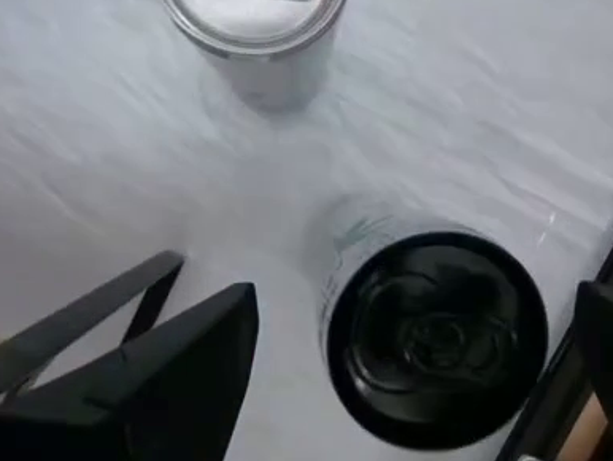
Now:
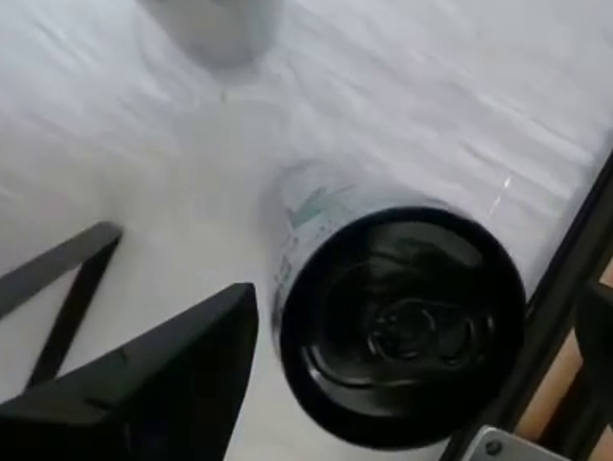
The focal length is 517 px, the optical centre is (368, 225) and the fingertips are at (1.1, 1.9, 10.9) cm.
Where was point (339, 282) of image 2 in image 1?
[378, 298]
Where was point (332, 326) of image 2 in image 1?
[372, 338]
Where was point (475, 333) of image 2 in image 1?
[500, 345]
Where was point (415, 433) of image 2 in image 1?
[447, 437]
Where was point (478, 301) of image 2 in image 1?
[503, 317]
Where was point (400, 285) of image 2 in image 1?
[433, 302]
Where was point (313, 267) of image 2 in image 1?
[355, 284]
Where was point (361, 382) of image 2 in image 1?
[398, 388]
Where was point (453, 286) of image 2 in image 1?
[480, 304]
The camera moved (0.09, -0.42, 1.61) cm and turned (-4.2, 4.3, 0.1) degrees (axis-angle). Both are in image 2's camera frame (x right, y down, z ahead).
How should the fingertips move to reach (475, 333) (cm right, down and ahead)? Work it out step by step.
In image 1: (500, 345)
Lens distortion: small
With the camera's turn undone = (500, 345) rotated by (4.2, -4.3, -0.1) degrees = (458, 304)
Shift in y = 304 - 333 = -29 px
Pixels from centre = 304 - 225 = 79 px
Depth = (focal length * move down - pixels from centre * move ahead) / shift = (517 * (-0.42) - 79 * 1.61) / (-29) = (-217.14 - 127.19) / (-29) = -344.33 / (-29) = 11.9 cm
Right of the camera = (x - centre x) * depth / focal length = (475 - 368) * 11.9 / 517 = 2.5 cm
Down from the camera = (y - centre y) * depth / focal length = (333 - 225) * 11.9 / 517 = 2.5 cm
Offset = (right, down, depth) - fingertips = (2.5, 2.5, 11.9) - (1.1, 1.9, 10.9) = (1.4, 0.6, 1.0) cm
Between the fingers? maybe
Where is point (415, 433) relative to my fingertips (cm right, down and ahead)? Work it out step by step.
In image 1: (447, 437)
Lens distortion: small
With the camera's turn undone = (447, 437) rotated by (4.2, -4.3, -0.1) degrees = (406, 392)
Shift in y = 392 - 433 = -41 px
Pixels from centre = 392 - 225 = 167 px
Depth = (focal length * move down - pixels from centre * move ahead) / shift = (517 * (-0.42) - 167 * 1.61) / (-41) = (-217.14 - 268.87) / (-41) = -486.01 / (-41) = 11.9 cm
Right of the camera = (x - centre x) * depth / focal length = (415 - 368) * 11.9 / 517 = 1.1 cm
Down from the camera = (y - centre y) * depth / focal length = (433 - 225) * 11.9 / 517 = 4.8 cm
Offset = (right, down, depth) - fingertips = (1.1, 4.8, 11.9) - (1.1, 1.9, 10.9) = (0.0, 2.9, 1.0) cm
Between the fingers? no
